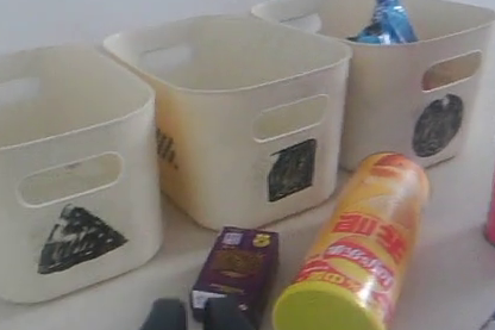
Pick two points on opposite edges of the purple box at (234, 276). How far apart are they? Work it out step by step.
Physical size: about 5.3 cm
Edges: (203, 266), (271, 288)
Size in pixels = sqrt((271 - 203)^2 + (288 - 266)^2) = 71 px
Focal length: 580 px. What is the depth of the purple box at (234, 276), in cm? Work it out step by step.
Distance from the camera = focal length * physical size / size in pixels = 580 * 5.3 / 71 = 43.3 cm
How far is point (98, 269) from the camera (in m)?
0.477
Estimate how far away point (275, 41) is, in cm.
62.7
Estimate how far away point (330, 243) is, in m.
0.396
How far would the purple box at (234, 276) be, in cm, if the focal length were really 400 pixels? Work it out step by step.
Distance from the camera = focal length * physical size / size in pixels = 400 * 5.3 / 71 = 29.9 cm
